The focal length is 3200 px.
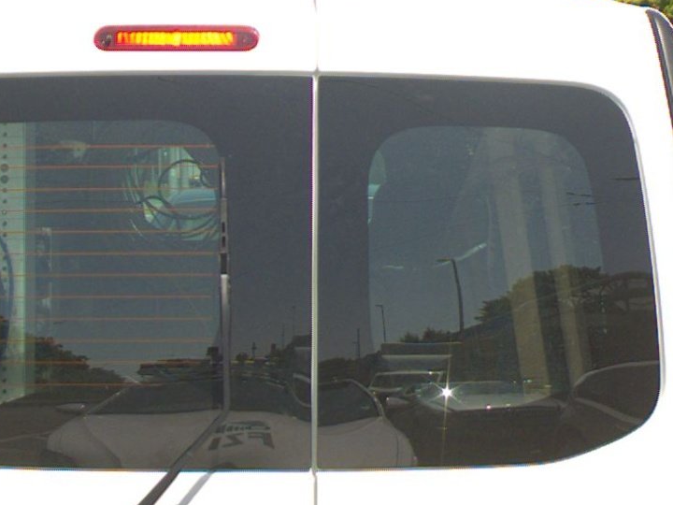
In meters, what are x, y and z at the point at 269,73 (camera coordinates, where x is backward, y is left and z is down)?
(-4.45, 0.09, -0.25)

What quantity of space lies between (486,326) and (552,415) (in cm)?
65

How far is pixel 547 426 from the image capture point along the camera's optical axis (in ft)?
15.4

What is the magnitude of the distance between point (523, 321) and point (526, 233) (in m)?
0.20

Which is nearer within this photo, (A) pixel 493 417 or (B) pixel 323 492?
(B) pixel 323 492

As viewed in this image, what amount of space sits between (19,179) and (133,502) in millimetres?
639

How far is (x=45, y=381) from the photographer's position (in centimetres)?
449

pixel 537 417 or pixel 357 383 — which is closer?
pixel 357 383

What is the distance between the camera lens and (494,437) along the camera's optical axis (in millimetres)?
4624

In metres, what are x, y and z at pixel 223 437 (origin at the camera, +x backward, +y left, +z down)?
(-4.39, 0.15, 0.25)

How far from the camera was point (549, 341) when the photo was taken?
470 centimetres

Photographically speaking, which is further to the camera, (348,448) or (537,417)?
(537,417)

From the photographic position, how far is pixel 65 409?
506 cm

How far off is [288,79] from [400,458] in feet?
1.79

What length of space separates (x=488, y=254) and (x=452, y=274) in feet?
0.22

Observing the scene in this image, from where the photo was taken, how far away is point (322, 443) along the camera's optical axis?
436 cm

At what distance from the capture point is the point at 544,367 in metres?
4.69

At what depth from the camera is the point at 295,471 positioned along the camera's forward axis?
441 cm

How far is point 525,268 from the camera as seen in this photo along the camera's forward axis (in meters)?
4.77

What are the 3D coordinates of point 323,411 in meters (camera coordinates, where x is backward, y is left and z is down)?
(-4.37, 0.02, 0.22)

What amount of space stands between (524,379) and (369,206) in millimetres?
499
